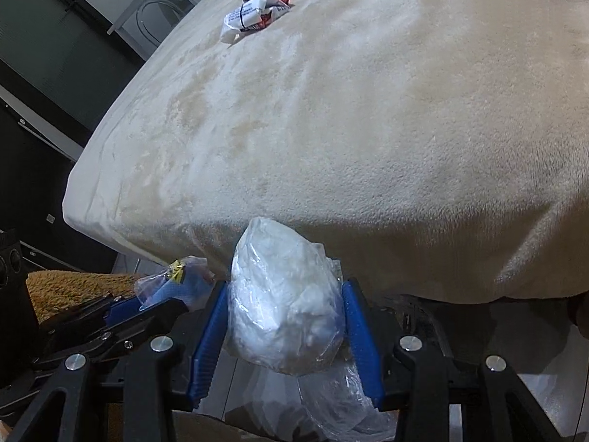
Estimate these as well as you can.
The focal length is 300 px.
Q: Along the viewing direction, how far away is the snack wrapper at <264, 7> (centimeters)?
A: I'd say 26.6 centimeters.
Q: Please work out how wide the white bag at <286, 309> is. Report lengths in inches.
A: 1.6 inches wide.
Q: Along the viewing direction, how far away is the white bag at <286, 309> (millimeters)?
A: Approximately 91 millimeters.
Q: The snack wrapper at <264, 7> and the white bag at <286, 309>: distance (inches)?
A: Just about 12.2 inches.
